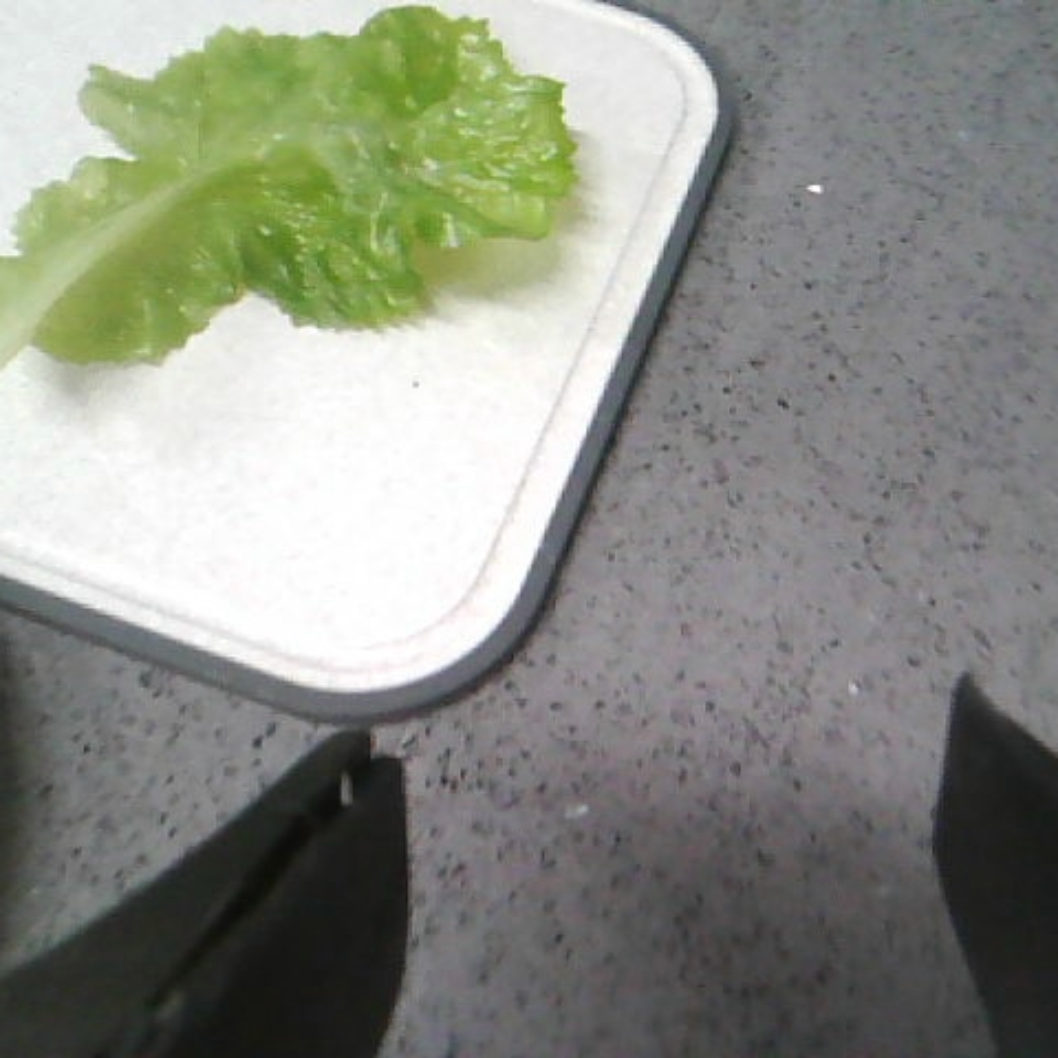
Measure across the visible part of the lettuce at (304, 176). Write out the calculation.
True span ≈ 13.8 cm
Edges: (16, 222), (569, 135)
Span in pixels = √((569 - 16)² + (222 - 135)²) = 560 px
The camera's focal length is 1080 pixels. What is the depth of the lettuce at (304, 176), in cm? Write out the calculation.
Depth = focal length · true span / span in pixels = 1080 · 13.8 / 560 = 26.6 cm
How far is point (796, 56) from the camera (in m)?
0.366
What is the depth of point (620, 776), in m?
0.245
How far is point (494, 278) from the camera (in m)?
0.298
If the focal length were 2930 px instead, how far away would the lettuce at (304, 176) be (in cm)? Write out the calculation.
Depth = focal length · true span / span in pixels = 2930 · 13.8 / 560 = 72.2 cm
